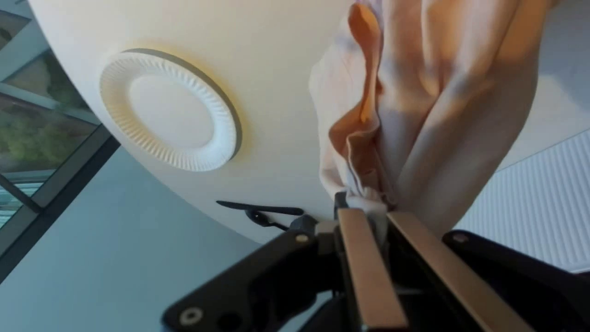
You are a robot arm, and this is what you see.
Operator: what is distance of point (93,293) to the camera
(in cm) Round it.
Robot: 111 cm
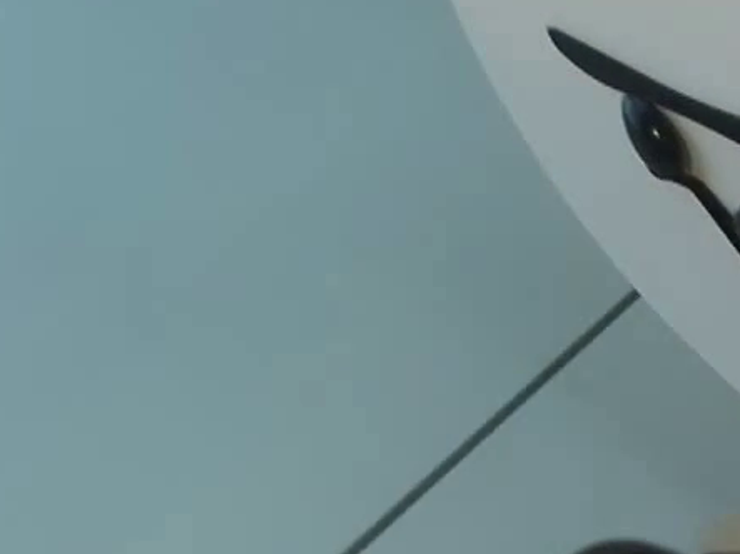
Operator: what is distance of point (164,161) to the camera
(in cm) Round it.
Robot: 134 cm
